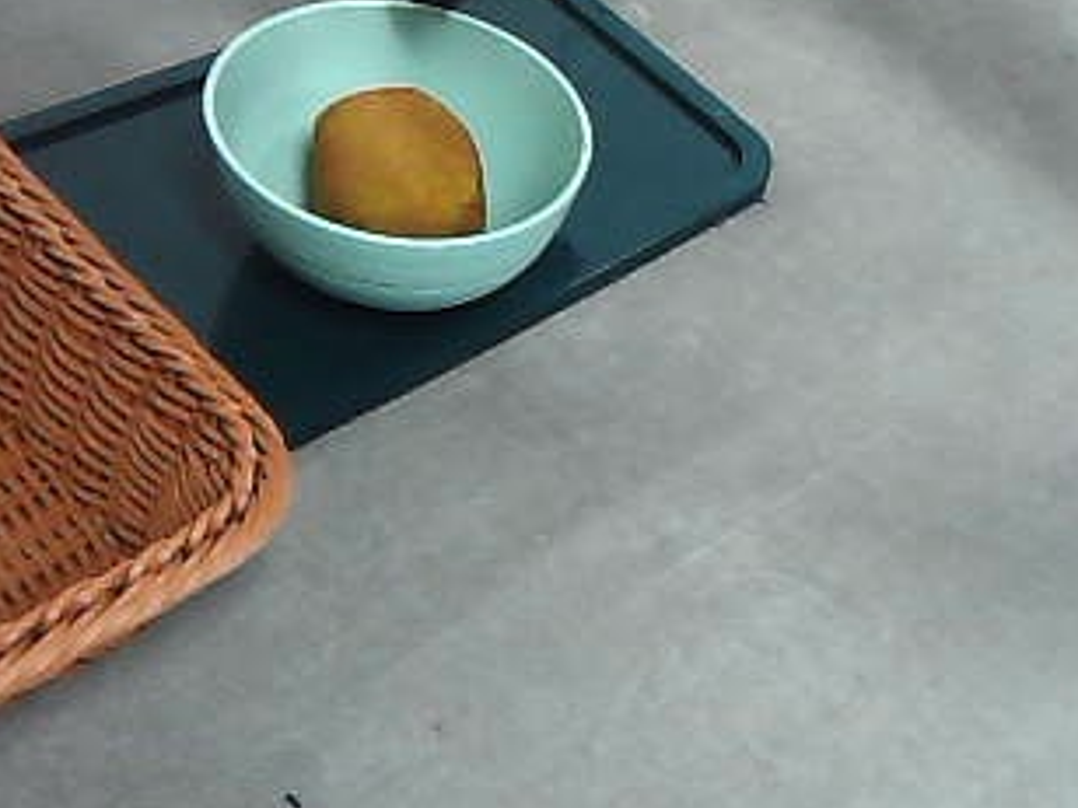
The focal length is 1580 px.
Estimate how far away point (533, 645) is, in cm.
46.4
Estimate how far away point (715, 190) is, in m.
0.605
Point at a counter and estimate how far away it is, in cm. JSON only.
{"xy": [1072, 337], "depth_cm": 60.3}
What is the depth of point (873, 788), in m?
0.459
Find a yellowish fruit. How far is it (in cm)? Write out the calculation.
Position in the image: (400, 162)
Edge pixels: (309, 162), (481, 162)
Apparent size = 481 − 309 = 172 px
Actual size ≈ 5.5 cm
Distance from the camera = focal length × actual size / apparent size = 1580 × 5.5 / 172 = 50.5 cm
